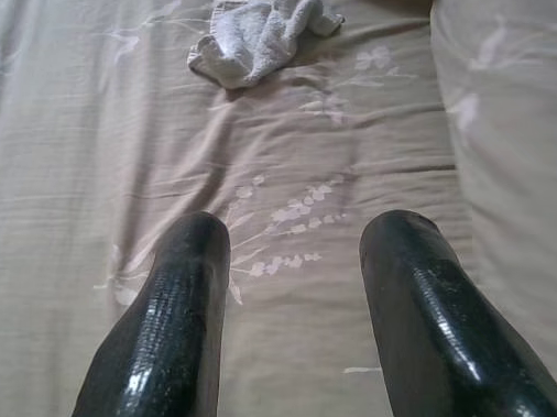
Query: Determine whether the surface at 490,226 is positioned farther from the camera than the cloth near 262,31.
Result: nope
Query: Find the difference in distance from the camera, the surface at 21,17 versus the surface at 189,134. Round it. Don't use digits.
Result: sixteen centimetres
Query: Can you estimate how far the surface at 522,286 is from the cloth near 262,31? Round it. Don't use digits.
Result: forty-three centimetres
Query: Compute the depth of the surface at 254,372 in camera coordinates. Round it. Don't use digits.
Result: thirty-six centimetres
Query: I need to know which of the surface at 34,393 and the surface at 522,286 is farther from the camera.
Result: the surface at 34,393
